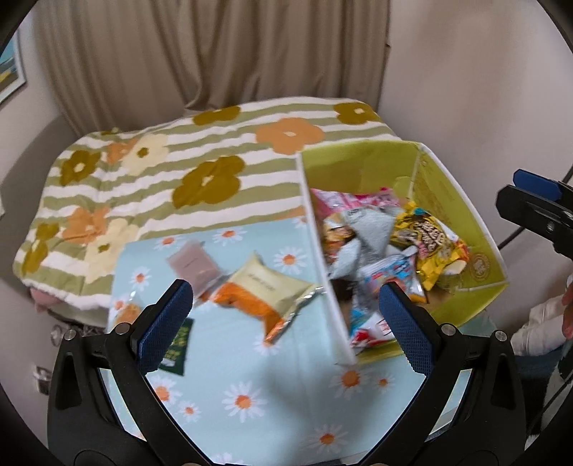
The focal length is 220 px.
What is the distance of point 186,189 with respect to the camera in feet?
2.42

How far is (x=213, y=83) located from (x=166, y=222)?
950 mm

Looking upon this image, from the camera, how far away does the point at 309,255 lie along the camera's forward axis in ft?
1.22

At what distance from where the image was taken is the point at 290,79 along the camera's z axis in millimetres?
1165

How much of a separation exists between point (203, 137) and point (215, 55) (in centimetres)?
54.2

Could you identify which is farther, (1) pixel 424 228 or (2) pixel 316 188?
(2) pixel 316 188

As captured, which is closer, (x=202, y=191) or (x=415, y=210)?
(x=415, y=210)

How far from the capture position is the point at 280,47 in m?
0.98

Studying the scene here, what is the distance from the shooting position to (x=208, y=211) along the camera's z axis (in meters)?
0.67

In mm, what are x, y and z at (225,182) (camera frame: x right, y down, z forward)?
(-220, -130, 754)

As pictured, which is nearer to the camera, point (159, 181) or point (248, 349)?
point (248, 349)

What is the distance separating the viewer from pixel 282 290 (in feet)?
0.94

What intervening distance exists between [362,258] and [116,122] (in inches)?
69.87

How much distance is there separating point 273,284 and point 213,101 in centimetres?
128.5

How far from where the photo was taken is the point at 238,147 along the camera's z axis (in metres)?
0.89

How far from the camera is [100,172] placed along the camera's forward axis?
0.82 m

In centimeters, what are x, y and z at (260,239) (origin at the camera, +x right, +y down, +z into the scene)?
(-4.9, 3.6, 39.7)

